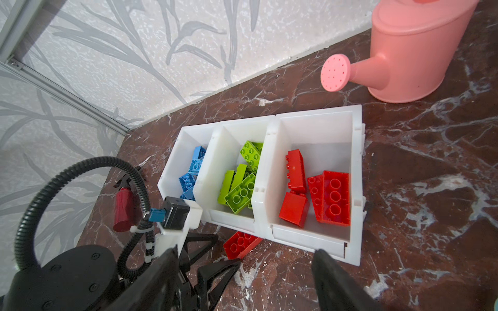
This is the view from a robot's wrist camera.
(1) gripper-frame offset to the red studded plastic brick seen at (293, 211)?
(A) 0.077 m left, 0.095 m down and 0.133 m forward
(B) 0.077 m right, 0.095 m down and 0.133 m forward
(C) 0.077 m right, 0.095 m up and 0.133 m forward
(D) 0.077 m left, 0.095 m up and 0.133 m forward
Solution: B
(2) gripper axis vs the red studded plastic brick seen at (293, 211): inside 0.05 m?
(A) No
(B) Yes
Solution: A
